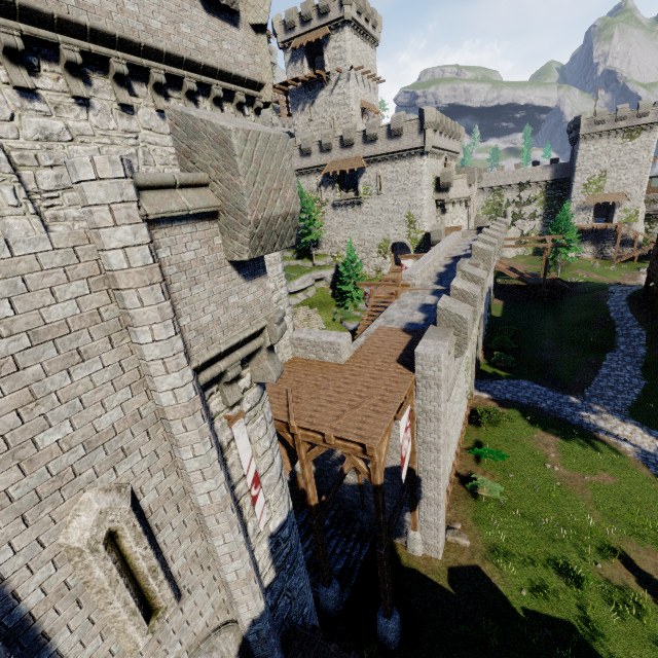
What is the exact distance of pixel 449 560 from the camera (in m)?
15.3

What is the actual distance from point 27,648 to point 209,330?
4177 mm

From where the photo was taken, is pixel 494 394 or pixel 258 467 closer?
pixel 258 467

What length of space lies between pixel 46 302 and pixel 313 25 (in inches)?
2126

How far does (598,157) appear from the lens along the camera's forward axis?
53625 mm

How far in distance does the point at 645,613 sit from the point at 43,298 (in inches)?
834

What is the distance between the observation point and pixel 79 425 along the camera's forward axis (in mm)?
4031

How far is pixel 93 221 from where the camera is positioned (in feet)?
12.3

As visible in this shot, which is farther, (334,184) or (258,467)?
(334,184)

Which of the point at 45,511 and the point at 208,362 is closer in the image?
the point at 45,511

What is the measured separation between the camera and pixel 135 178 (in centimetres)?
393

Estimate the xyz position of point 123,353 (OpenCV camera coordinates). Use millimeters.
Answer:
(-2757, 325, 4422)

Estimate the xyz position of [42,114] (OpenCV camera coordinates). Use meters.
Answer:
(-5.76, -4.31, 6.61)

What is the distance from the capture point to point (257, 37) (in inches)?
430

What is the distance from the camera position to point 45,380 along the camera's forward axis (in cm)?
370

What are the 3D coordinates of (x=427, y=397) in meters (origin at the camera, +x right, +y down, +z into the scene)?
(3.69, 2.57, 12.35)

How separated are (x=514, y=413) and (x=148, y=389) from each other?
2616 cm

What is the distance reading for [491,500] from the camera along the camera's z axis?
1808 centimetres

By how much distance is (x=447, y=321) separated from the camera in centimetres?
1320

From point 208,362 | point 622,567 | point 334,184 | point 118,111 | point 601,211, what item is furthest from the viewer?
point 601,211

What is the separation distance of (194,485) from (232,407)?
1.52 meters

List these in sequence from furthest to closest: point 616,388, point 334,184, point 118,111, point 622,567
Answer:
point 334,184, point 616,388, point 622,567, point 118,111

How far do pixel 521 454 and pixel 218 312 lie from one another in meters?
22.5
